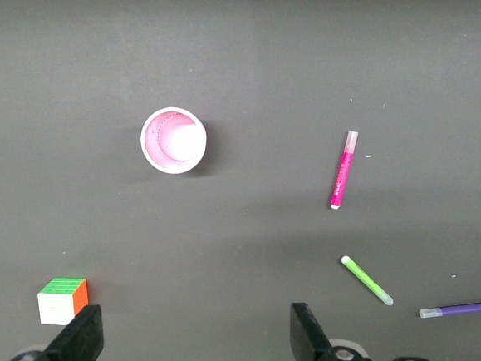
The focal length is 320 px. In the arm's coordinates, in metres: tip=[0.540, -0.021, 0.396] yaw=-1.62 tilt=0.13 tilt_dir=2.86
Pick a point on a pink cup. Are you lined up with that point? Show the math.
Pink cup: pixel (174, 133)
Spot straight below the gripper: (218, 190)
Offset right in the picture ≈ -0.072 m
Offset up in the picture ≈ 0.098 m
Picture right, in the arm's axes = (cos(yaw), sin(yaw)) = (cos(-1.62), sin(-1.62)) = (-0.049, -0.999)
Picture up, in the arm's axes = (-sin(yaw), cos(yaw)) = (0.999, -0.049)
Move = offset right · picture right + offset up · picture up = -0.072 · (-0.049, -0.999) + 0.098 · (0.999, -0.049) = (0.101, 0.067) m
New position = tip + move = (0.540, -0.021) + (0.101, 0.067) = (0.641, 0.046) m
Distance to move = √(0.101² + 0.067²) = 0.121 m
Lined up (within 0.02 m)? 0.121 ≥ 0.02, so no
